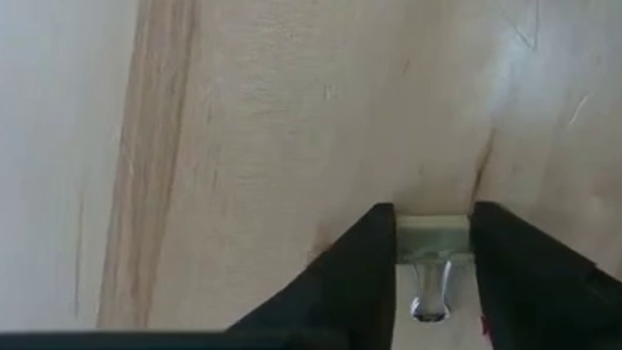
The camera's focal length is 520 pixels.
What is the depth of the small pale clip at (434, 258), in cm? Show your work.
True size ≈ 2.3 cm
Edge pixels: (434, 215), (434, 322)
Size in the image = 322 − 215 = 107 px
Depth = focal length × true size / size in the image = 520 × 2.3 / 107 = 11.2 cm
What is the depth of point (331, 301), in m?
0.065
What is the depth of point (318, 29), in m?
0.100
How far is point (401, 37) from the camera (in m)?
0.100
